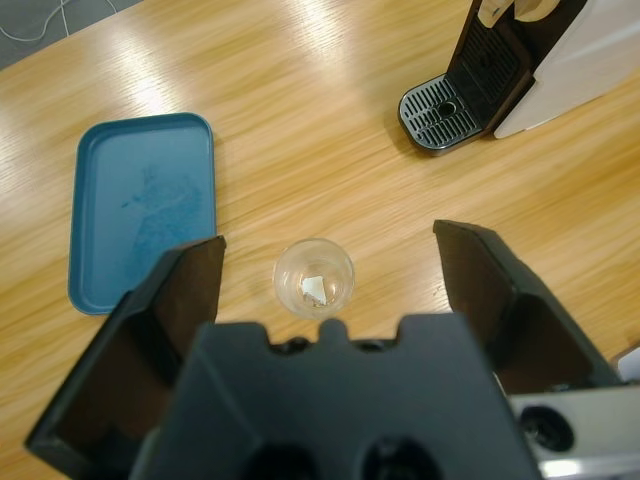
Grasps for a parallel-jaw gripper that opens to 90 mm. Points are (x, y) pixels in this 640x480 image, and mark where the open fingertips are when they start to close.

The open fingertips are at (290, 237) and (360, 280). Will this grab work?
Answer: Yes

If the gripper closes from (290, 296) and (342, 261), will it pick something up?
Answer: No

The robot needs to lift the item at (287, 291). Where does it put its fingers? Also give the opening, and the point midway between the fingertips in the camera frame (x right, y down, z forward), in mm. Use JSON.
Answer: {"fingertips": [[276, 305], [355, 252]], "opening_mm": 90, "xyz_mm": [-10, 19, 282]}

